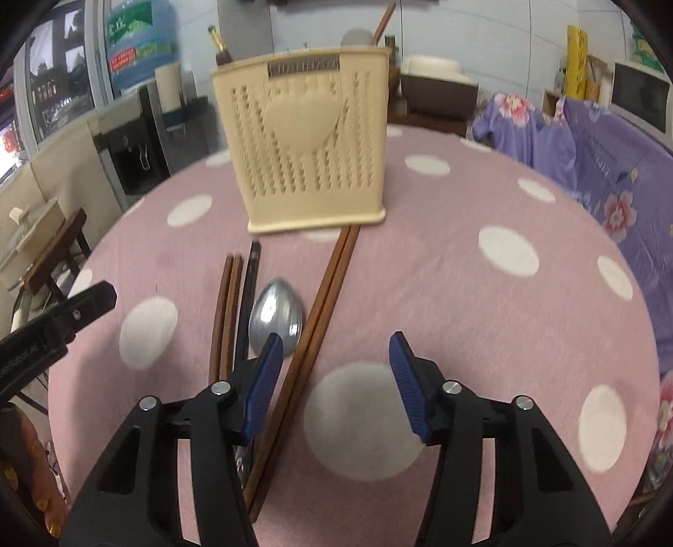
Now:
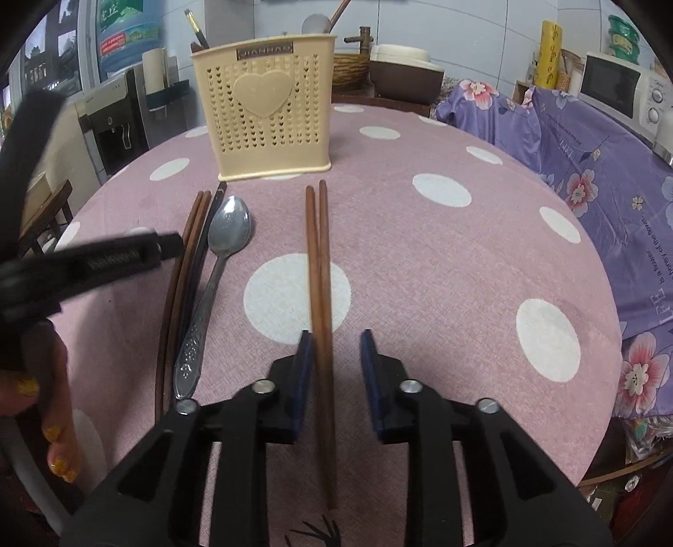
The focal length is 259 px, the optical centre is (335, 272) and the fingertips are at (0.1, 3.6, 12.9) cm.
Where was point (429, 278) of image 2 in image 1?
[507, 385]
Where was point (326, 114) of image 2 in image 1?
[381, 149]
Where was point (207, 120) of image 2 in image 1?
[232, 151]
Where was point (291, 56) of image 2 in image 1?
[337, 74]
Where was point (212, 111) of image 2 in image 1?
[239, 144]
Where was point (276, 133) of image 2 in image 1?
[320, 173]
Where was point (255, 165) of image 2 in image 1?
[294, 214]
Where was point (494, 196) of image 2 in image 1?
[557, 251]
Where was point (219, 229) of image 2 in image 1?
[262, 326]
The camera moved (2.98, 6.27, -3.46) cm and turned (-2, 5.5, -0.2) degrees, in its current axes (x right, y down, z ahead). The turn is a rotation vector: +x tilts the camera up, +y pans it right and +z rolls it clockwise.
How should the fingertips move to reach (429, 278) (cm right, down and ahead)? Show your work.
In image 1: (507, 385)
Lens distortion: too large to triangulate
Depth ≈ 17.1 cm
Right of the camera ≈ 6.5 cm
Down from the camera ≈ 0.4 cm
From the fingertips = (right, down, depth) - fingertips = (6.5, 0.4, 17.1) - (0.1, 3.6, 12.9) = (6.4, -3.2, 4.2) cm
Between the fingers? no
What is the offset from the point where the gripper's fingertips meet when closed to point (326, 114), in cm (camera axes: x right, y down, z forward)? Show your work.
In image 1: (381, 149)
Lens distortion: too large to triangulate
Depth ≈ 23.2 cm
Right of the camera ≈ -1.0 cm
Down from the camera ≈ -16.3 cm
From the fingertips = (right, down, depth) - fingertips = (-1.0, -16.3, 23.2) - (0.1, 3.6, 12.9) = (-1.1, -19.9, 10.3) cm
Between the fingers? no
